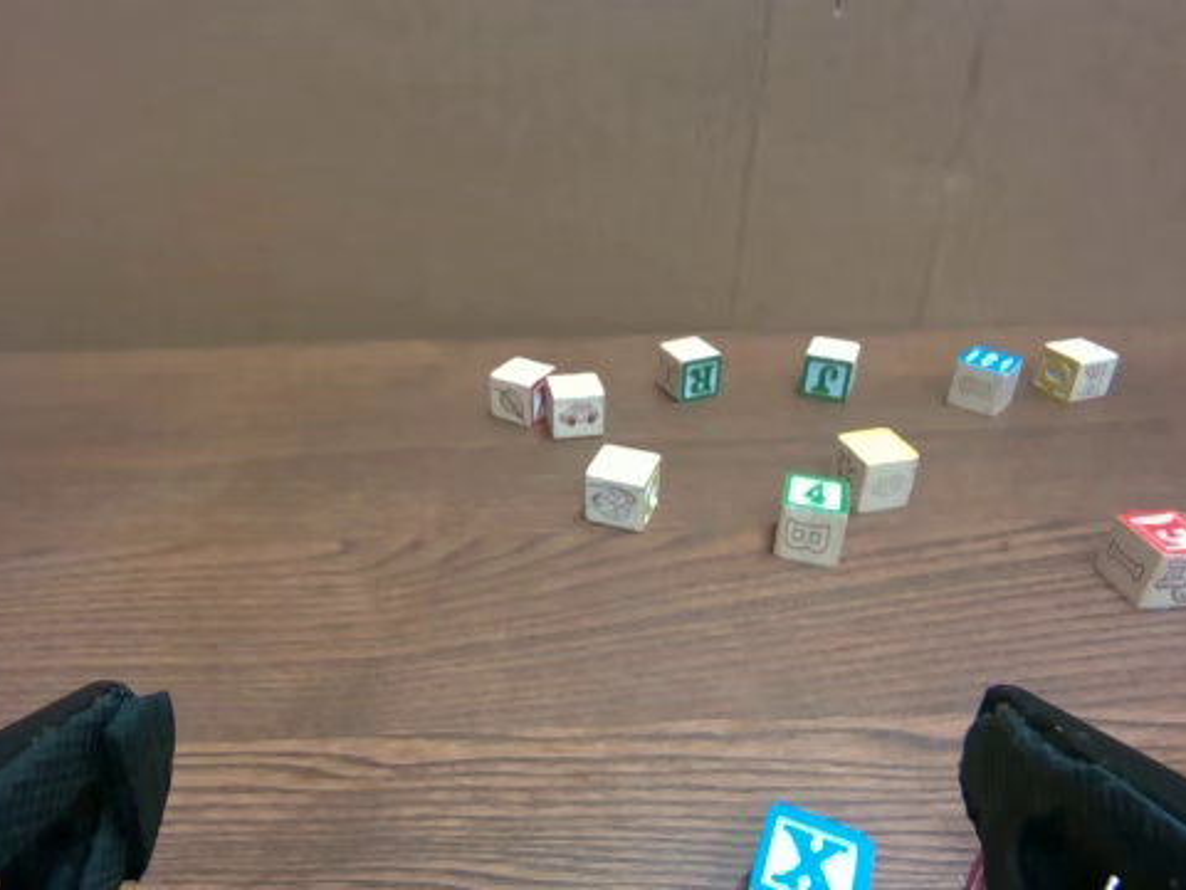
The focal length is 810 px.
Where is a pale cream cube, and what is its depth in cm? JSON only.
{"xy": [623, 468], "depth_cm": 39.6}
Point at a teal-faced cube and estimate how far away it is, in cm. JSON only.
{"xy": [833, 354], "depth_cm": 50.6}
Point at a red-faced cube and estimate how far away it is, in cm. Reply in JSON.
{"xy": [1162, 559], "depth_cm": 33.3}
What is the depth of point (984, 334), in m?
0.609
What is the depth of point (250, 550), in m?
0.395
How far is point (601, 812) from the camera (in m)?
0.269
